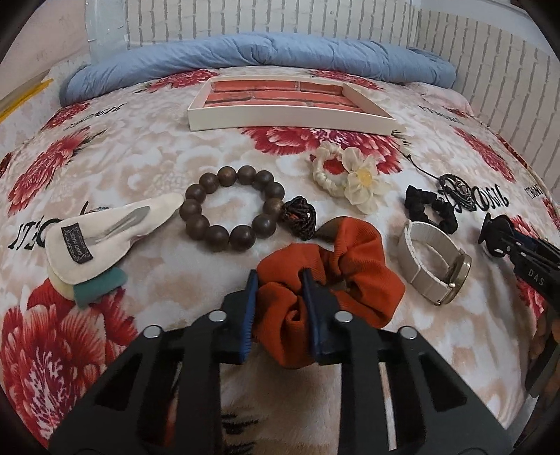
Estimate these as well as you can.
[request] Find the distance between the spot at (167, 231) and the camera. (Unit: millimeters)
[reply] 162 mm, roughly.
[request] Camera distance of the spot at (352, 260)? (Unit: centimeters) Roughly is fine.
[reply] Maybe 12 cm.
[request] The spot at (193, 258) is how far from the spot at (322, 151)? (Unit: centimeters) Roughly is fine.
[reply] About 16 cm apart.
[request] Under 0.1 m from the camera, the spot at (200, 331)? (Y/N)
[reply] Y
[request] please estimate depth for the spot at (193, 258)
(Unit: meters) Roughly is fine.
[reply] The spot at (193, 258) sits about 0.15 m away.
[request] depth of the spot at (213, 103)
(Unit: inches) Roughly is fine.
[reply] Looks like 14 in.
